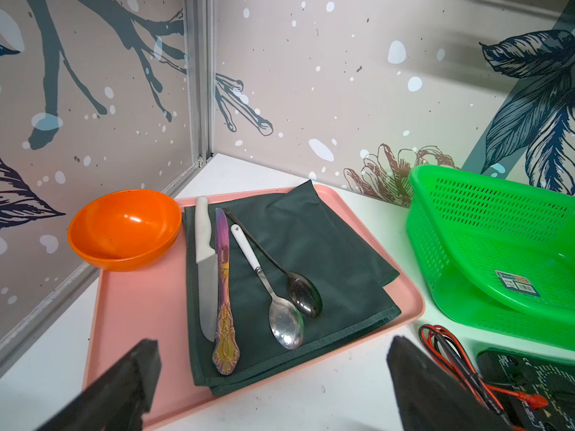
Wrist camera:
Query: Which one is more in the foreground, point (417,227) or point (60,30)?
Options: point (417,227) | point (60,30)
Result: point (60,30)
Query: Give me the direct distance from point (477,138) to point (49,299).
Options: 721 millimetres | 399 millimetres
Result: 721 millimetres
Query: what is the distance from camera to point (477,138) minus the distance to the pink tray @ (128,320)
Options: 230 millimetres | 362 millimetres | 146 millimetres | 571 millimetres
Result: 230 millimetres
